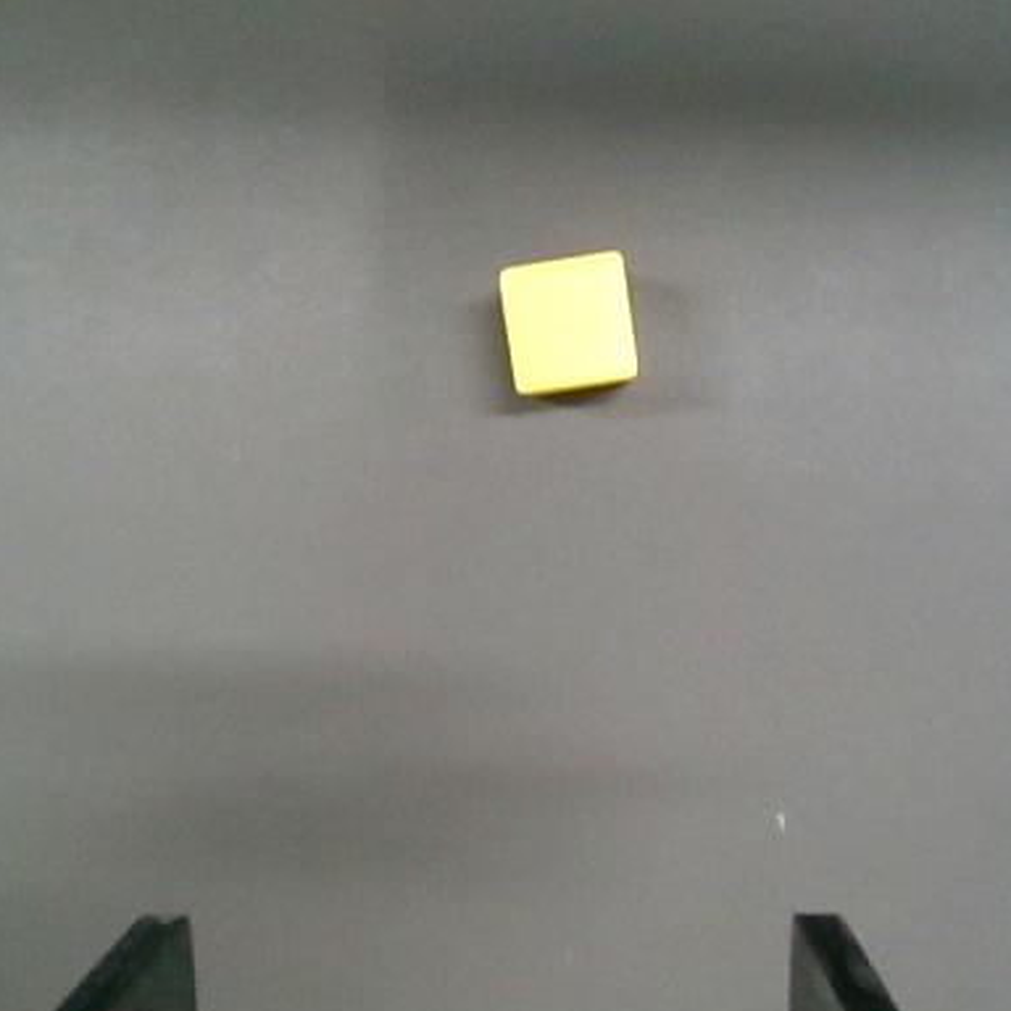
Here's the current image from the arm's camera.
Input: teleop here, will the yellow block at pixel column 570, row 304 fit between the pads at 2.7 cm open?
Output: no
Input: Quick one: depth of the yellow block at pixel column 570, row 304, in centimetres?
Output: Looks like 40.8 cm.
